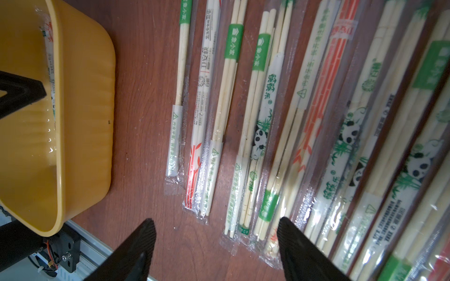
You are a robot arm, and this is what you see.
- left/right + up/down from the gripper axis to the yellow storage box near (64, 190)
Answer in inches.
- Left: 6in and down: 1in
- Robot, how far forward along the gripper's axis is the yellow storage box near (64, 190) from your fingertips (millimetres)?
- 55mm
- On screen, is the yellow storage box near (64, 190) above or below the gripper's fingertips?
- Above
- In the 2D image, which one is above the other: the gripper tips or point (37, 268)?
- The gripper tips
